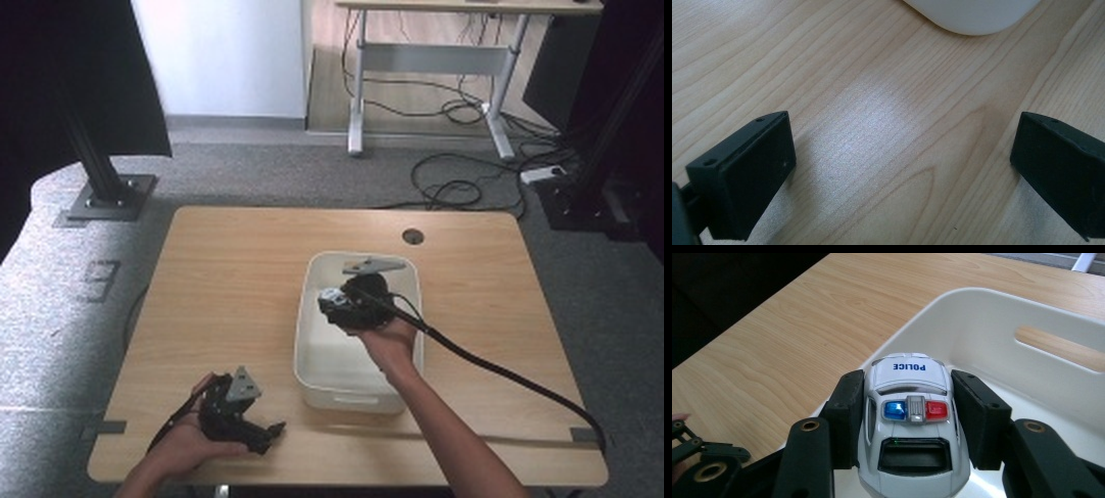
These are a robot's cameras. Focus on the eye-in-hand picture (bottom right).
* **farther from camera (the white toy police car at column 912, row 421 vs the slot handle at column 1060, row 347):** The slot handle
* **camera-to-spot at pixel column 991, row 355 distance:** 22.3 cm
* **distance camera to the spot at pixel column 933, row 379:** 8.8 cm
* **the spot at pixel column 860, row 415 depth from viewpoint:** 8.5 cm
* **measured depth of the spot at pixel column 1014, row 425:** 6.9 cm
* **the spot at pixel column 936, row 425 range from camera:** 7.9 cm
